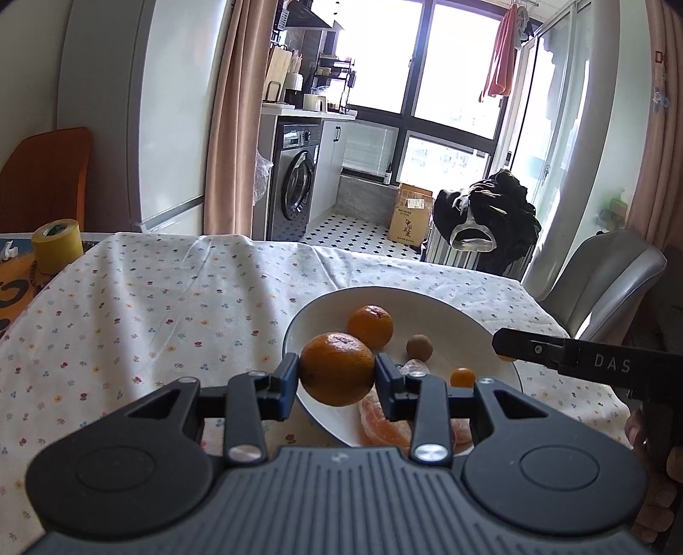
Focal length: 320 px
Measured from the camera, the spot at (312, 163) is 1.88 m away.
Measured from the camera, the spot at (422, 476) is 0.05 m away.
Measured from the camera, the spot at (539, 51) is 1.36 m away.
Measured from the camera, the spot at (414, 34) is 2.00 m away.
